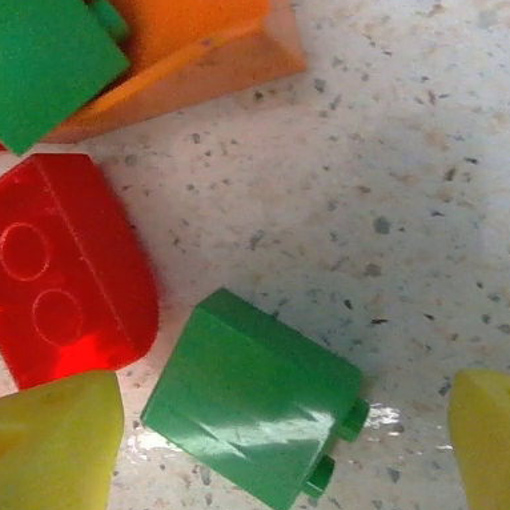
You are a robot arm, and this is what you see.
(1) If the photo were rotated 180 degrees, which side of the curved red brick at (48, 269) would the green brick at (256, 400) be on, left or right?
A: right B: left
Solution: B
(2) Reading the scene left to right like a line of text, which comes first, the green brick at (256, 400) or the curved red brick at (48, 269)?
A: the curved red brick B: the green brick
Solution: A
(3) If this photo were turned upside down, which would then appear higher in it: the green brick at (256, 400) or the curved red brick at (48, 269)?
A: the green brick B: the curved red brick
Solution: A
